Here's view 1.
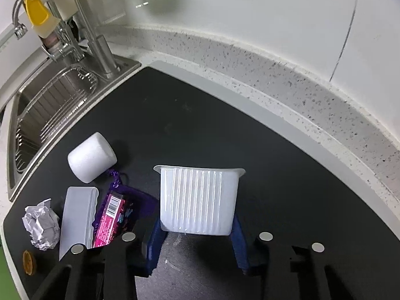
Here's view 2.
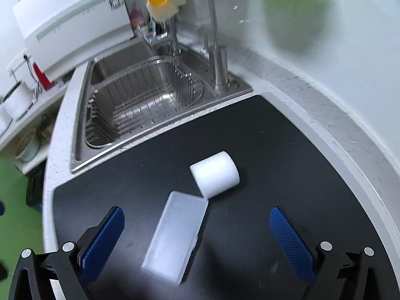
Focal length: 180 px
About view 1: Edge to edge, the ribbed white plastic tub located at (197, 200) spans 1.6 in.
